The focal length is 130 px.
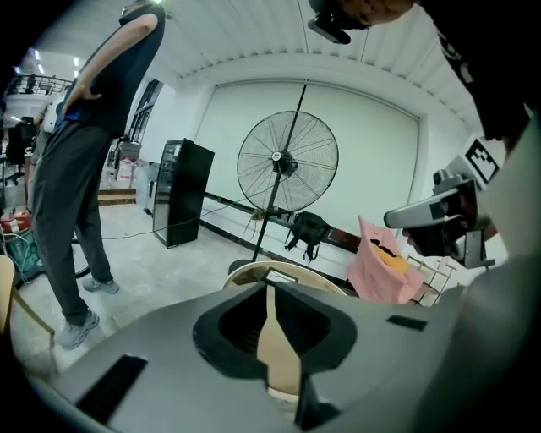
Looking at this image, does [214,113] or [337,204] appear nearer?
[337,204]

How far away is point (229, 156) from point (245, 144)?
1.097 meters

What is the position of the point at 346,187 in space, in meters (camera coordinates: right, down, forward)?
(0.972, -0.390, 1.454)

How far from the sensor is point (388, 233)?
3.875 ft

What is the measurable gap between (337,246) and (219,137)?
8.514 feet

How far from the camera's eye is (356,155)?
4.462 ft

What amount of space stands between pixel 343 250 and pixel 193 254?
1838mm

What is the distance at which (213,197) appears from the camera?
2.153 m

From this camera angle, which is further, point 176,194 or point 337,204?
point 337,204

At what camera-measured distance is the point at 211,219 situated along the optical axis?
1.883m

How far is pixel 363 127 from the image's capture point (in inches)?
49.87

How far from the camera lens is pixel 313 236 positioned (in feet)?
4.624

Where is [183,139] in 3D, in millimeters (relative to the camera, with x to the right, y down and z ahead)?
(-763, -704, 902)

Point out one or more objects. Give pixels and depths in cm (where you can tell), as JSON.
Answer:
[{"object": "tall floor fan", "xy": [287, 161], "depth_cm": 90.5}, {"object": "black cabinet", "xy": [183, 190], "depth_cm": 110.1}, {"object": "table", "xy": [291, 273]}]

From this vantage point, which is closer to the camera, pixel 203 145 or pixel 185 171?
pixel 185 171

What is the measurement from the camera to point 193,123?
189.3cm

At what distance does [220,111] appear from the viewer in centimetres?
187.2

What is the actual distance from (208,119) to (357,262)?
126.51 inches
